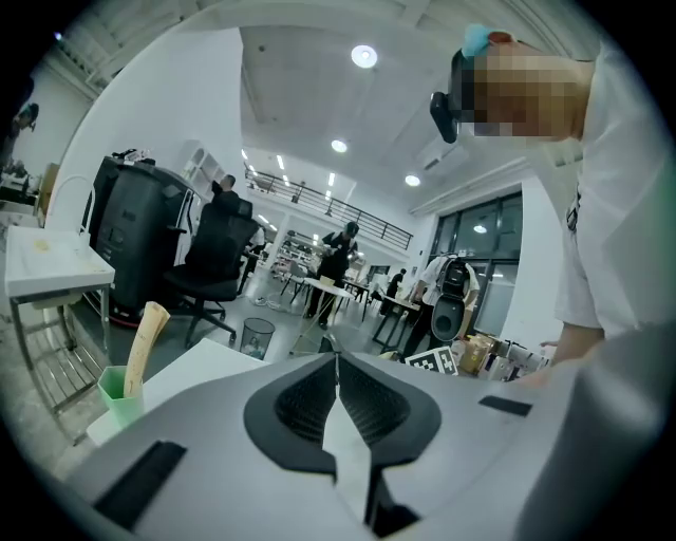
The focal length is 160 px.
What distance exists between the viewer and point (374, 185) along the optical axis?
6543 mm

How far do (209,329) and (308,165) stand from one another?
7.75 m

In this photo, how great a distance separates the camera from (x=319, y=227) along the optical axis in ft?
20.12

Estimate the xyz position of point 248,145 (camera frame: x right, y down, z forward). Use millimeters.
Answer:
(-4238, -6088, 5874)

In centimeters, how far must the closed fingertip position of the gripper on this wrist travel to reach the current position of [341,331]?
244.8

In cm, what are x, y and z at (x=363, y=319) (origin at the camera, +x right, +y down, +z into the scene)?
(60.1, 107.8, 349.4)

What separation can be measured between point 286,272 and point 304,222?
216.2 centimetres

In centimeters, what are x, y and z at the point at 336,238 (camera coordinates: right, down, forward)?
(-1.2, -47.5, 220.9)

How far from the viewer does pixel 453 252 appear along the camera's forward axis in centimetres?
446.7

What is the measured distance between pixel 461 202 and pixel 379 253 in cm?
353.5

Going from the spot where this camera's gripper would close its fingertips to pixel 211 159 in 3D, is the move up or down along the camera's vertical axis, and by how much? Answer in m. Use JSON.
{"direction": "up", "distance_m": 1.896}

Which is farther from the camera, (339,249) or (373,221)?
(373,221)

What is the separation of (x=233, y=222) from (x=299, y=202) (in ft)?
18.43

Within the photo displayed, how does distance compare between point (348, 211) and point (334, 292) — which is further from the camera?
point (348, 211)

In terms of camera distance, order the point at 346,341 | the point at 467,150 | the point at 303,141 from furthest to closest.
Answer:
the point at 303,141, the point at 467,150, the point at 346,341

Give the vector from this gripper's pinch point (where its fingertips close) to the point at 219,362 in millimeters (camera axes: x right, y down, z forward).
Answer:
(-331, 196, 233)

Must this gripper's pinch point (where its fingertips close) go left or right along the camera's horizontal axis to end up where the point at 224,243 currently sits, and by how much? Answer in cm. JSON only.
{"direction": "left", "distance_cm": 97.8}

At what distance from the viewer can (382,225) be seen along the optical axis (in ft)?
21.29

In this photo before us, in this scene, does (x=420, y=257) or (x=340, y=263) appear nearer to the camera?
(x=340, y=263)

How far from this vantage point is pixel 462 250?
411.7cm

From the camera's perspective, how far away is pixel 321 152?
5.64 meters

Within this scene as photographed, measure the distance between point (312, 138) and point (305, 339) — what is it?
6809mm

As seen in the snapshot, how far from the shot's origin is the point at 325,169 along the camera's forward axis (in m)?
6.51

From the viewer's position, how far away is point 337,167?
622.5cm

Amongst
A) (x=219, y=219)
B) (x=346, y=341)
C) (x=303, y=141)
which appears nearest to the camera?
(x=219, y=219)

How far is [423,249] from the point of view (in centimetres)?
558.5

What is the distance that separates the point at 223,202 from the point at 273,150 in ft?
23.84
